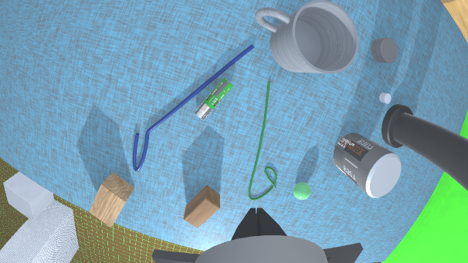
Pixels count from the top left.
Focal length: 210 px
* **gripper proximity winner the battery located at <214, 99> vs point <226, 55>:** battery located at <214, 99>
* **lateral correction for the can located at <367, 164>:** right
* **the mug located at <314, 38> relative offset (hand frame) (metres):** 0.102 right, 0.132 up, 0.208 forward
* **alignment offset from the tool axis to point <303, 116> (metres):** 0.088 right, 0.007 up
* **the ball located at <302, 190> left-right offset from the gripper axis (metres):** 0.092 right
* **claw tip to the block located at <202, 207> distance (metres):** 0.184
